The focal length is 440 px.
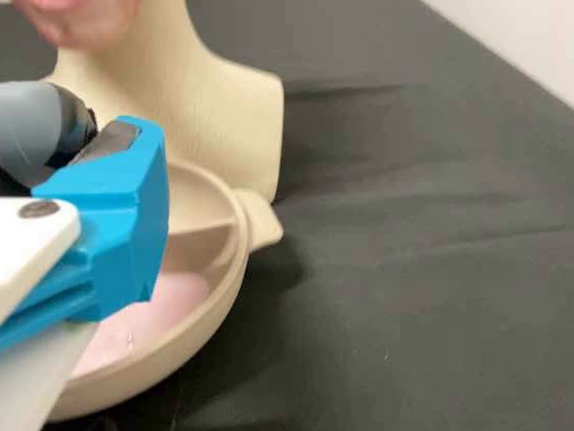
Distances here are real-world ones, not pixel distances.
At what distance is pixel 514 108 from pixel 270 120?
248 mm

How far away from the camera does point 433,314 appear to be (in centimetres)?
24.0

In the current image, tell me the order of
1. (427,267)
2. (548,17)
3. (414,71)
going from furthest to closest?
(414,71), (548,17), (427,267)

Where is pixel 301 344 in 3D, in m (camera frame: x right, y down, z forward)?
(0.008, 0.067, 0.230)

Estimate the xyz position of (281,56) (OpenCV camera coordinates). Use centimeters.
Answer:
(-0.7, -20.1, 55.8)

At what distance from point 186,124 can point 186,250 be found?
0.10 meters

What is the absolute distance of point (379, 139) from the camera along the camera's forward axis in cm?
38.5

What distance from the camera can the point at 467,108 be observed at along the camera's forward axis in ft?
1.38

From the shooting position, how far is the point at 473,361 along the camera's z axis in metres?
0.22

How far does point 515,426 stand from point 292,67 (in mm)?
436

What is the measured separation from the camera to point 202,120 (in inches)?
12.16

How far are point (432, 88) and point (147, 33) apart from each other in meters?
0.30

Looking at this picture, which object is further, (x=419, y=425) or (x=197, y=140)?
(x=197, y=140)

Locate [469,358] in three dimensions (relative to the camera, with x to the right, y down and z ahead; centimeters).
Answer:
(9.0, 7.1, 21.9)

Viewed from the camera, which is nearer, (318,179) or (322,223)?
(322,223)

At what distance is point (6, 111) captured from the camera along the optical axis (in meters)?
0.09

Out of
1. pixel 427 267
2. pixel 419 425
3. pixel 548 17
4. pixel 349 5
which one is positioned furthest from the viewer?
pixel 349 5

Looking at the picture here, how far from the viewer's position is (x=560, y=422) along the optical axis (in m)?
0.19

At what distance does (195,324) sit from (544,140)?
0.33m

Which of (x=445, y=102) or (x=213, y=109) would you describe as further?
(x=445, y=102)

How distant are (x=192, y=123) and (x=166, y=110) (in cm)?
1.8

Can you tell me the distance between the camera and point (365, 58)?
0.54 m

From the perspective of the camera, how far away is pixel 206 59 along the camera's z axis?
323 mm
